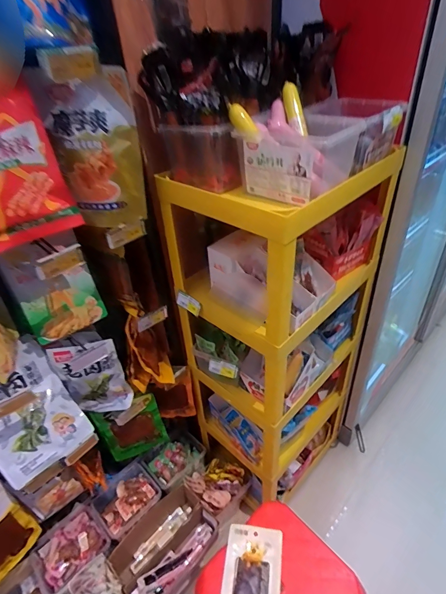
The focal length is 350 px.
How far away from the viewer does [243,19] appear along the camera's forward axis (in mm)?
804

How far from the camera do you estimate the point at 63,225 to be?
65.6 centimetres

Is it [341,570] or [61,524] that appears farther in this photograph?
[61,524]

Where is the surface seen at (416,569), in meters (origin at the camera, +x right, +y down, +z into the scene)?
(0.997, 1.400, 1.785)

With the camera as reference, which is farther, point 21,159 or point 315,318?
point 315,318

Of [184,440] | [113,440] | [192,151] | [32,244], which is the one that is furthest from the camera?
[184,440]

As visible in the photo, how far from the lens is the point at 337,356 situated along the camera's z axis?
1.117 metres

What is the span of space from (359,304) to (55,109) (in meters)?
0.908

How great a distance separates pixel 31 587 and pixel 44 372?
0.775m

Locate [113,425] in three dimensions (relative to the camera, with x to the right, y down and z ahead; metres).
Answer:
(-0.333, 0.391, 1.059)

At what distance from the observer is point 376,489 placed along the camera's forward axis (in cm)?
213.1

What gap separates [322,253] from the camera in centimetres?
90.1

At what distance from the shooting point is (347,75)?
886mm

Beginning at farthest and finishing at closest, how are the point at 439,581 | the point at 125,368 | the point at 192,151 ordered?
1. the point at 439,581
2. the point at 125,368
3. the point at 192,151

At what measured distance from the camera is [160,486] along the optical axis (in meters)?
1.217

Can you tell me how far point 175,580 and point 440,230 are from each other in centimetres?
161.4

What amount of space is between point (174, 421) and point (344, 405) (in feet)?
2.250

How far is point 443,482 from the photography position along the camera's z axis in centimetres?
192.6

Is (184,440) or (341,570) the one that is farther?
(184,440)

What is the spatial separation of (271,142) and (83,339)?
65.3 cm

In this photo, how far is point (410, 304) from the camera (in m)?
1.689

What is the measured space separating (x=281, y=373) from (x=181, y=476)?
0.690 meters

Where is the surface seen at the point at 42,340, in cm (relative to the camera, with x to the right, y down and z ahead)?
(-42.7, 10.2, 82.1)
